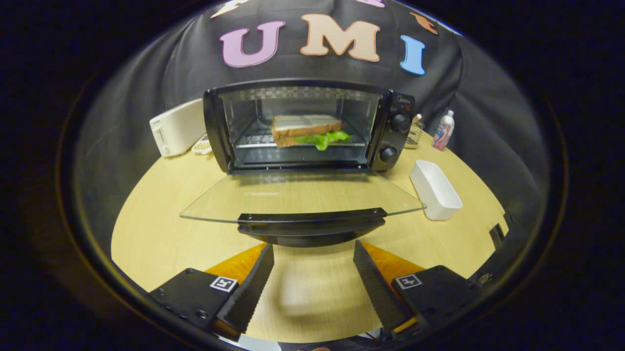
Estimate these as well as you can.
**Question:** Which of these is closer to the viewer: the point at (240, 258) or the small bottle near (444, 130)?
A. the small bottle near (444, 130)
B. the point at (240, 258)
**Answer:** B.

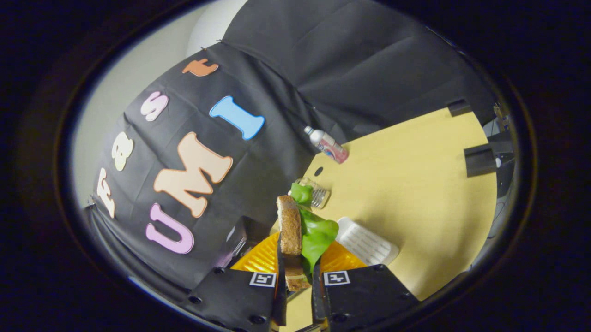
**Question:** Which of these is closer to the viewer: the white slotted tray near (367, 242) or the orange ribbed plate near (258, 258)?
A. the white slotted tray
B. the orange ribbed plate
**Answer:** B.

